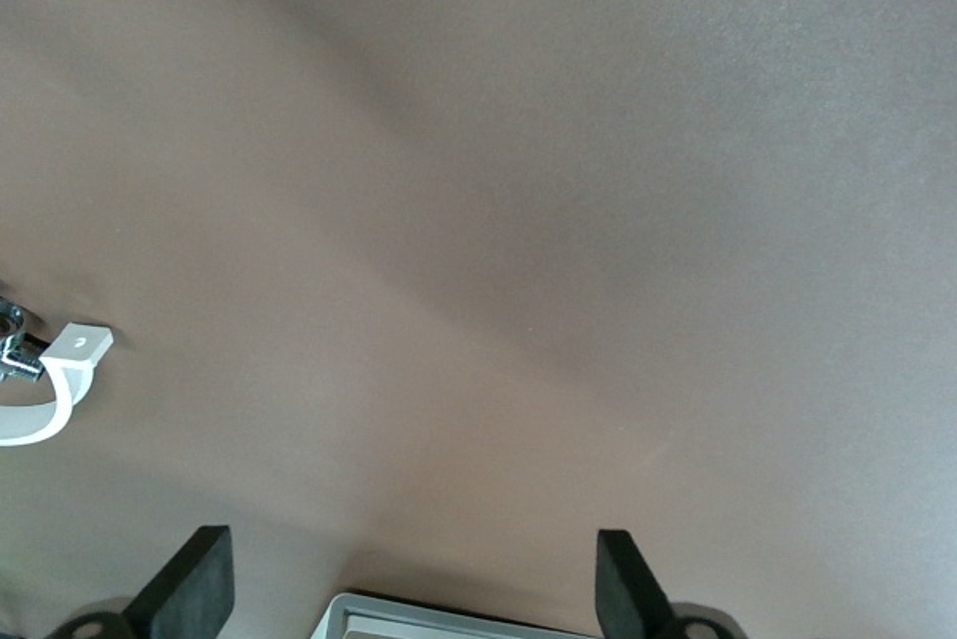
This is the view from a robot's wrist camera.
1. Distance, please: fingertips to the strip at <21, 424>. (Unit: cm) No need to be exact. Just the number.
31
